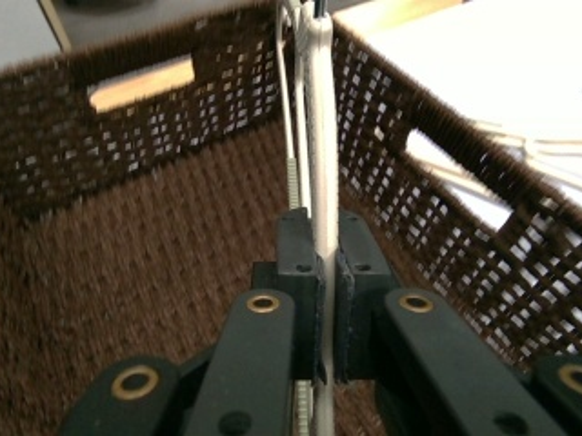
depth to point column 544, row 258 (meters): 0.208
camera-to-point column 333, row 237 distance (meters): 0.089
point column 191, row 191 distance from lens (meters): 0.324
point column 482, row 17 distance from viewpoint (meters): 0.514
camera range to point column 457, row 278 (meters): 0.271
